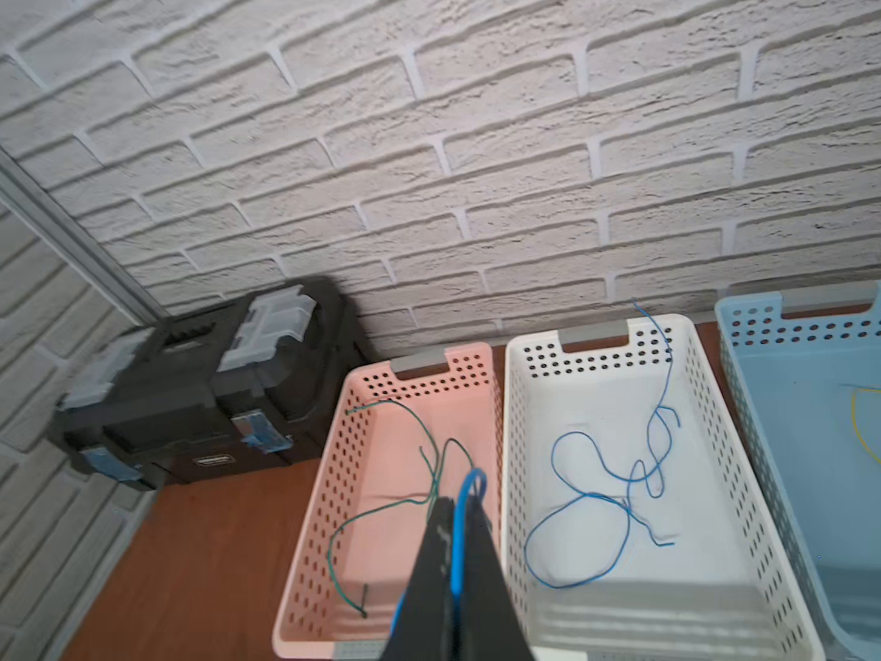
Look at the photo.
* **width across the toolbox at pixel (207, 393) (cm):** 23.3
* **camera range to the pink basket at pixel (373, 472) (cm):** 53.3
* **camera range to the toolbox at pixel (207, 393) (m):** 0.492
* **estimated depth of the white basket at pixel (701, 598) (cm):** 34.9
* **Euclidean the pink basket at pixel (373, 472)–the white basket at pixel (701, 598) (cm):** 37.0
